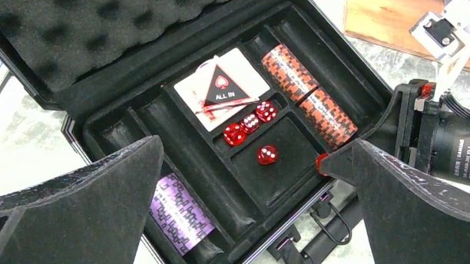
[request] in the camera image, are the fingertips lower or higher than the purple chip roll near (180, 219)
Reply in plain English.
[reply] The fingertips are higher in the camera image.
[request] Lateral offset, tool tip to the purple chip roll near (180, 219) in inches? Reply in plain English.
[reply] The side offset from the fingertips to the purple chip roll near (180, 219) works out to 3.0 inches left.
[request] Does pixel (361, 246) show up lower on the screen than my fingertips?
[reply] Yes.
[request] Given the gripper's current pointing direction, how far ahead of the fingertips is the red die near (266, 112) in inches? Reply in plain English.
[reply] To be level with the red die near (266, 112), the gripper must still advance 6.1 inches.
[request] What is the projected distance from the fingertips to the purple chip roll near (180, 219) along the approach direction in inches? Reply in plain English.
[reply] Only counting the approach direction, the purple chip roll near (180, 219) is forward of the fingertip plane by 1.2 inches.
